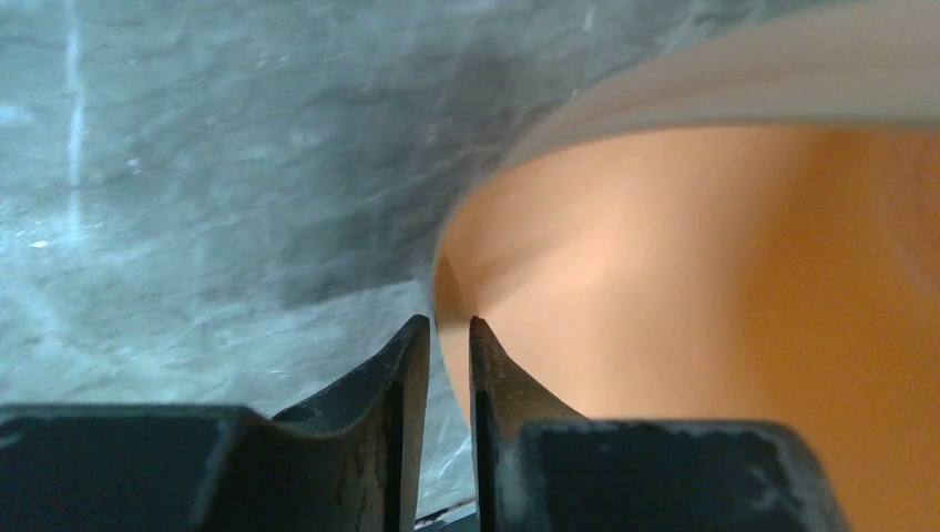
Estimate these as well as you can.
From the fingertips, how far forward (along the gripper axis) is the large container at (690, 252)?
Still 5.0 cm.

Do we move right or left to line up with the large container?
Pretty sure it's right.

